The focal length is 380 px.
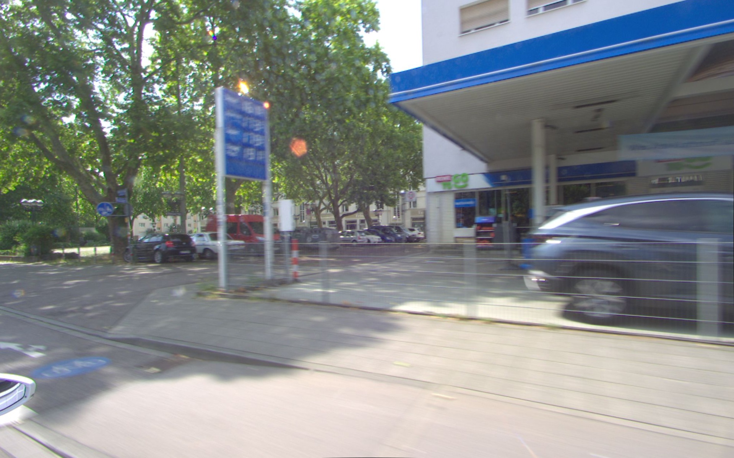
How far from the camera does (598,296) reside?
15.9ft

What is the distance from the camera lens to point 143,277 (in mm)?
12264

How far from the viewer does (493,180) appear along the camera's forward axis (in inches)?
735

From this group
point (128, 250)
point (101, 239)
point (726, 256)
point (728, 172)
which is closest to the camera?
point (726, 256)

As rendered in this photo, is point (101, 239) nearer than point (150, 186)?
Yes

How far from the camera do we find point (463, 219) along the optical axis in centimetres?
2315

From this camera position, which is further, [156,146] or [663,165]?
[156,146]

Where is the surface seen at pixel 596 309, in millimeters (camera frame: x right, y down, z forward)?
(3037, 936, 4986)

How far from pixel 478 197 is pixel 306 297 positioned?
14.1 m

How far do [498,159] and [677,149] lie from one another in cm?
837

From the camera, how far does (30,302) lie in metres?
8.75

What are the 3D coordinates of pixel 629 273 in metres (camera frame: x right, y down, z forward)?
(3.38, 0.47, 4.86)

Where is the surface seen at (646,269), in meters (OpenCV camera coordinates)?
(3.40, 0.39, 4.57)

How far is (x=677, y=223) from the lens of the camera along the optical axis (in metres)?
5.62

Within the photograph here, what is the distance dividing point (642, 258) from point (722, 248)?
0.77 meters

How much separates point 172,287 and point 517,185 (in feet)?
50.4

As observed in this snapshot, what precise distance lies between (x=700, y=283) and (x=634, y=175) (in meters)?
14.1

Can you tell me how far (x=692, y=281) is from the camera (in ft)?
14.4

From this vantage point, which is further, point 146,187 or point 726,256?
point 146,187

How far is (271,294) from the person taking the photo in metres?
7.70

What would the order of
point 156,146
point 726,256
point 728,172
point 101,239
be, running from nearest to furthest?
1. point 726,256
2. point 728,172
3. point 156,146
4. point 101,239

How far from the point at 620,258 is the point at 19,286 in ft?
49.9

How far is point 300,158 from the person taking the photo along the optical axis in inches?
1336
